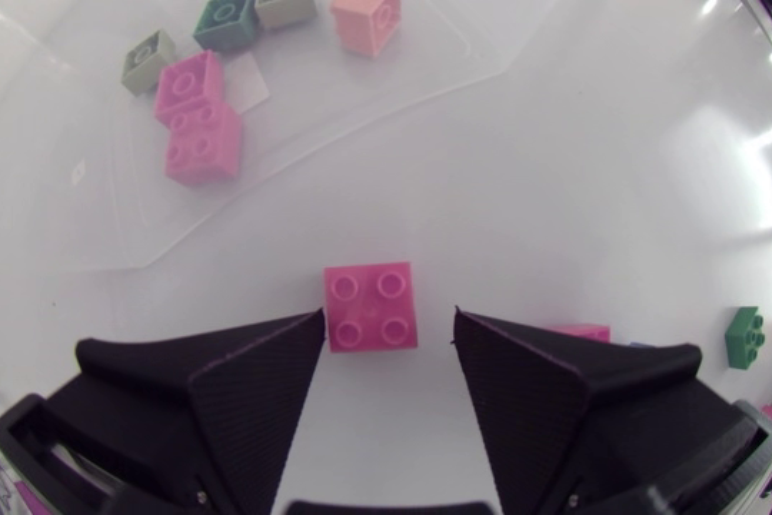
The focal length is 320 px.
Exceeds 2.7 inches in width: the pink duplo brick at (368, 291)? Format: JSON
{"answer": false}
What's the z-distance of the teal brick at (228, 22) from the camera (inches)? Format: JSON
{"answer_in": 5.2}
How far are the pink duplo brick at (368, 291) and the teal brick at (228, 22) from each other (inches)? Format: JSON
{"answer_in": 6.1}
